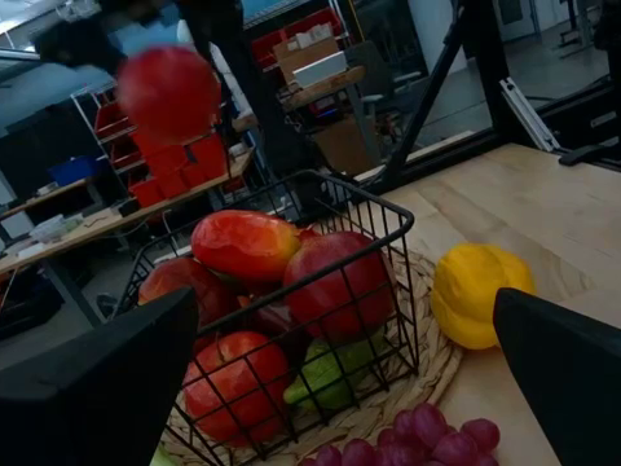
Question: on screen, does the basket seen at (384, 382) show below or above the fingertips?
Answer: Below.

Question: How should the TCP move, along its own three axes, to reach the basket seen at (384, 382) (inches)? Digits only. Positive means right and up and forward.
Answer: +1.6, -6.2, +6.5

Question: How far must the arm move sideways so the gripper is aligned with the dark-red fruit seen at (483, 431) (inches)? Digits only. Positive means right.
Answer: +3.2

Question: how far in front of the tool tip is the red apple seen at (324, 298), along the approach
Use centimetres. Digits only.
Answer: 15.8

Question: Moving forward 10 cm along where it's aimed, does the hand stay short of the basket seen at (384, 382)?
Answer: Yes.

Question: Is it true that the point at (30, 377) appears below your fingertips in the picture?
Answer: Yes.

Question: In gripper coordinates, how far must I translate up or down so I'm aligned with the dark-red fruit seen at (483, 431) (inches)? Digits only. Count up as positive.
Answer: -5.0

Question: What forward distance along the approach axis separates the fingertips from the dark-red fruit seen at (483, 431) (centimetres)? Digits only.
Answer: 8.6

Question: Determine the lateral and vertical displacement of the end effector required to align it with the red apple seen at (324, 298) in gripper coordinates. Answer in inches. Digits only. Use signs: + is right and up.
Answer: -0.3, -3.2

